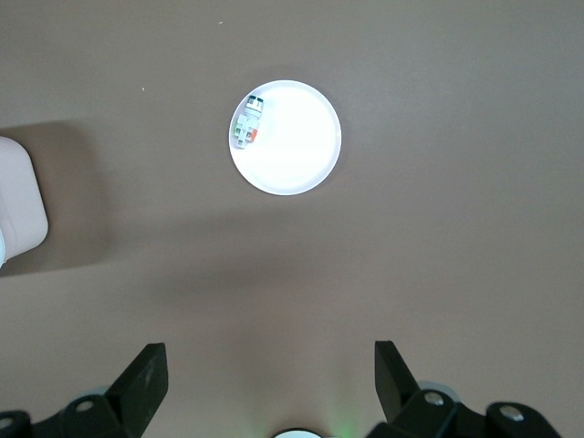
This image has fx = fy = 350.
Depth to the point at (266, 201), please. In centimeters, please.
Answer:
About 61.3 centimeters
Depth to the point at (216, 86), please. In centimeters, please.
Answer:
About 58.1 centimeters
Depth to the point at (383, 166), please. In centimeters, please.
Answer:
About 59.7 centimeters
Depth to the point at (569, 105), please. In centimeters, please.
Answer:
About 56.9 centimeters
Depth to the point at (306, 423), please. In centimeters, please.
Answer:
About 68.8 centimeters
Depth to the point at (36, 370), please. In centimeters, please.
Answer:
About 68.4 centimeters
